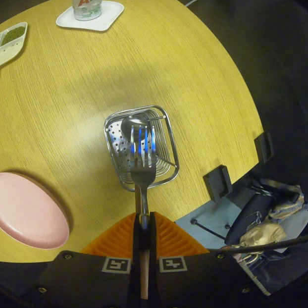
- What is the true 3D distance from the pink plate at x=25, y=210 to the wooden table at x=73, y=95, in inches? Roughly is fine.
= 11
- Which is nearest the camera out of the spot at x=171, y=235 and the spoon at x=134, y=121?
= spot at x=171, y=235
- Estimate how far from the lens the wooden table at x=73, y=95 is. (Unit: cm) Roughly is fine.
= 24
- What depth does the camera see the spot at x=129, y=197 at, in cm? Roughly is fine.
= 29
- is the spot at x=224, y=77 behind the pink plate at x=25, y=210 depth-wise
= Yes.
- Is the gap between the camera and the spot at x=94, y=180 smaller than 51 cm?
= Yes.
